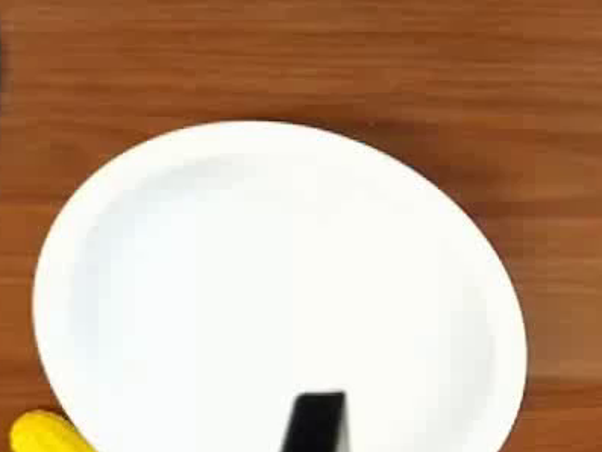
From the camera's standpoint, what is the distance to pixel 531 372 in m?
0.535

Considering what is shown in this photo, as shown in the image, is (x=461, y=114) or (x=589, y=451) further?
(x=589, y=451)

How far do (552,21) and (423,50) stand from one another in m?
0.055

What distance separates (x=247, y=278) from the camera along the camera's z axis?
53.5 cm

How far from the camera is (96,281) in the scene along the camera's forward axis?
1.618 feet

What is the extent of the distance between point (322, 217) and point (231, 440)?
118 mm

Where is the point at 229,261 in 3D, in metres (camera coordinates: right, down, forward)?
(-0.032, 0.017, 0.532)

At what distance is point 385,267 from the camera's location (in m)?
0.516

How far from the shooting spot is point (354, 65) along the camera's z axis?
482 mm

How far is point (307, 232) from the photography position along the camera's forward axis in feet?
1.697

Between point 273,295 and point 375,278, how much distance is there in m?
0.051

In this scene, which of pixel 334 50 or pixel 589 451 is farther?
pixel 589 451

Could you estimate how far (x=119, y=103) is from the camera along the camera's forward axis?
514 mm

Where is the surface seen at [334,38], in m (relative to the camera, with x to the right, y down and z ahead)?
(0.015, -0.079, 0.479)

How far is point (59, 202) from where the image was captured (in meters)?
0.544

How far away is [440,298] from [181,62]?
152 mm

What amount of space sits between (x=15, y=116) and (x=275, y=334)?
0.153 metres

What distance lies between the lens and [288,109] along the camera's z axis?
0.499 metres

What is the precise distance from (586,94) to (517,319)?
4.03 inches

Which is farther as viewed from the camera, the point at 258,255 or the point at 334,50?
the point at 258,255

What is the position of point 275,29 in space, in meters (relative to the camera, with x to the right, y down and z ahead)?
(-0.010, -0.082, 0.483)
